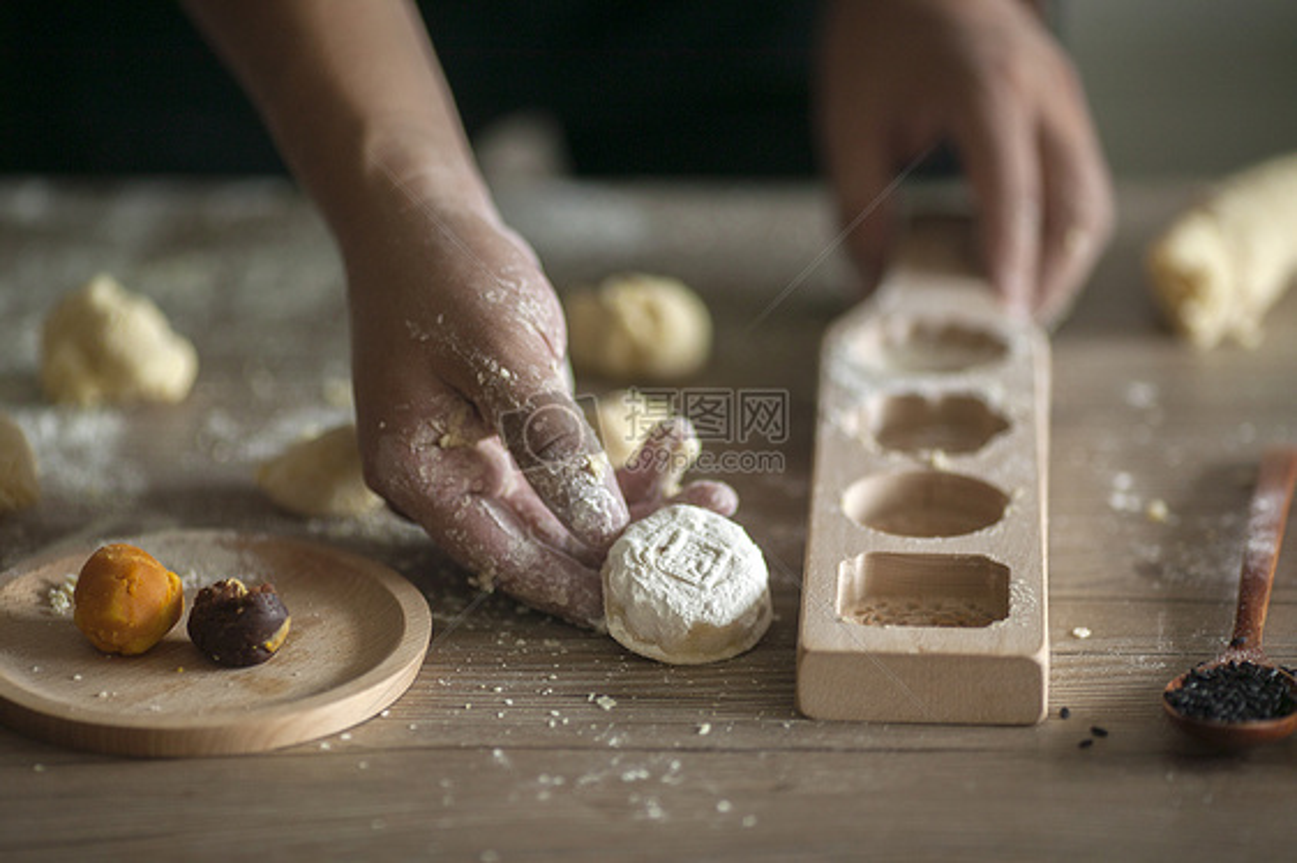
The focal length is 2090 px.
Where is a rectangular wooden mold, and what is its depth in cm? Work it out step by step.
Location: (926, 511)
Edges: (921, 718), (940, 266)
Apparent span = √((940 - 921)² + (718 - 266)²) = 452 px
Real span ≈ 15.6 cm
Depth = focal length · real span / apparent span = 2090 · 15.6 / 452 = 72.1 cm
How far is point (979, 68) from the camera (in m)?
0.912
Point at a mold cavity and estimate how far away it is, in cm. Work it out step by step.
Location: (921, 589)
Edges: (838, 589), (1007, 591)
Apparent span = √((1007 - 838)² + (591 - 589)²) = 169 px
Real span ≈ 5.5 cm
Depth = focal length · real span / apparent span = 2090 · 5.5 / 169 = 68.0 cm
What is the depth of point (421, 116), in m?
0.758
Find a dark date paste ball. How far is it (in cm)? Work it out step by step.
Location: (238, 624)
Edges: (190, 619), (287, 626)
Apparent span = √((287 - 190)² + (626 - 619)²) = 97 px
Real span ≈ 3.0 cm
Depth = focal length · real span / apparent span = 2090 · 3.0 / 97 = 64.6 cm
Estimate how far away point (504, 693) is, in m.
0.651
